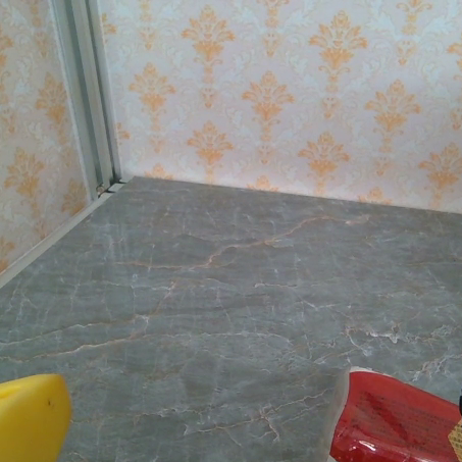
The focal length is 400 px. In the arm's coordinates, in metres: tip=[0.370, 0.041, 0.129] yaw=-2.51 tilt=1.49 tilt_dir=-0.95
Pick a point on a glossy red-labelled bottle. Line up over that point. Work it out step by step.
Glossy red-labelled bottle: at (394, 433)
Spot straight below the gripper: below the image
Gap right in the image ~ 0.054 m
Gap up in the image ~ 0.032 m
Image right, in the arm's axes = (cos(yaw), sin(yaw)) = (cos(-2.51), sin(-2.51)) = (-0.807, -0.590)
Image up, in the arm's axes = (-sin(yaw), cos(yaw)) = (0.590, -0.807)
Move = gap right * image right + gap up * image up = 0.054 * (-0.807, -0.590) + 0.032 * (0.590, -0.807) = (-0.025, -0.058) m
New position = tip + move = (0.370, 0.041) + (-0.025, -0.058) = (0.345, -0.017) m
Length of the move = sqrt((-0.025)**2 + (-0.058)**2) = 0.063 m
Lined up to begin with (within 0.02 m)? 0.063 >= 0.02, so no
